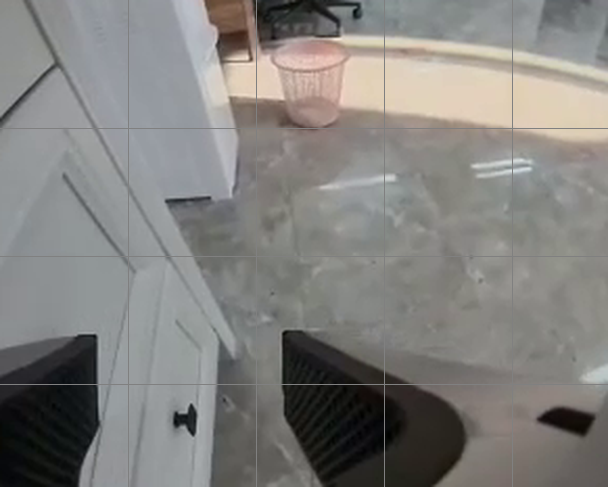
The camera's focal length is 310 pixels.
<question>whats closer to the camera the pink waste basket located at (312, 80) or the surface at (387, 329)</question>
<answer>the surface at (387, 329)</answer>
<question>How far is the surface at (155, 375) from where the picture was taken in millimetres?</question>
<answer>265 mm</answer>
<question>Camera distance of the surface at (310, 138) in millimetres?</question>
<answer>1116 mm</answer>
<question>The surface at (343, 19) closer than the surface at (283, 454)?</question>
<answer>no</answer>
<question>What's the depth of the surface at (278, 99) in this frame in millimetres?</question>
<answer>1292 mm</answer>
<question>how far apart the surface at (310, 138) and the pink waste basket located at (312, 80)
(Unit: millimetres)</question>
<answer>211 mm</answer>
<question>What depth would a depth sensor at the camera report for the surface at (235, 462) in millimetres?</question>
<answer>568 mm</answer>
